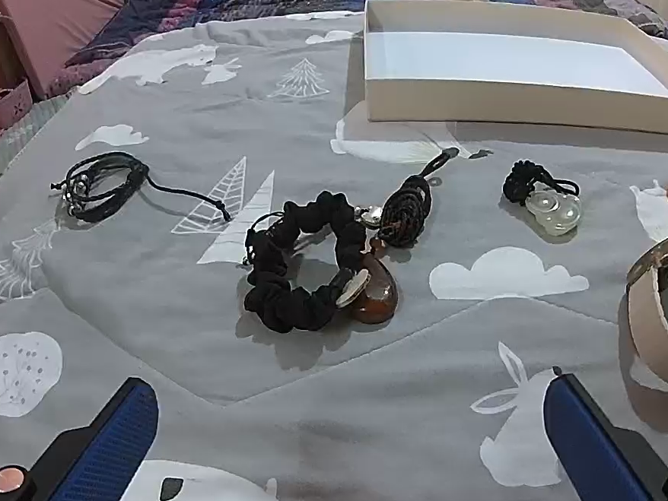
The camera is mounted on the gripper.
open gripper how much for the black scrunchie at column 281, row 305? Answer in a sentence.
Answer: It measures about 0.056 meters.
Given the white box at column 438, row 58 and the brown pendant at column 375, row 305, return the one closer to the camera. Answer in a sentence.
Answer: That's the brown pendant.
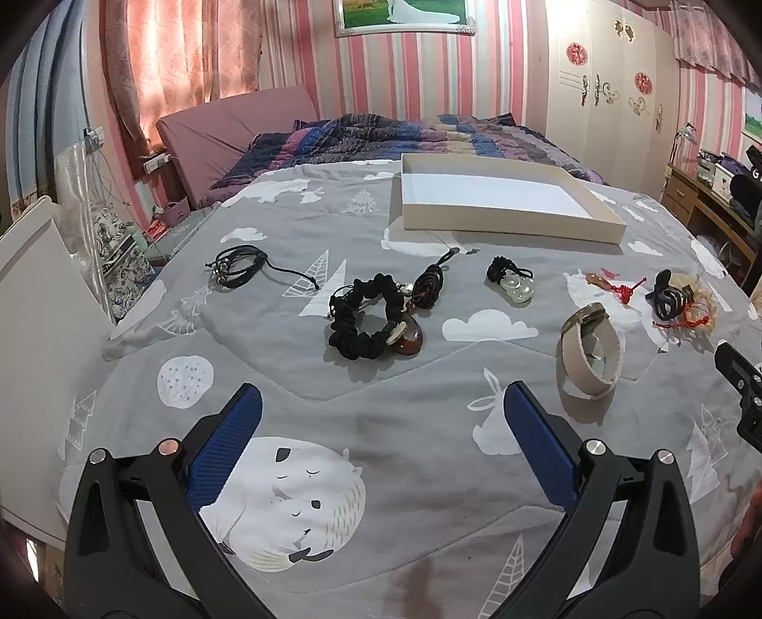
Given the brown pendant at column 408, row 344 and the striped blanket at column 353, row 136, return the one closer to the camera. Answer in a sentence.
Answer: That's the brown pendant.
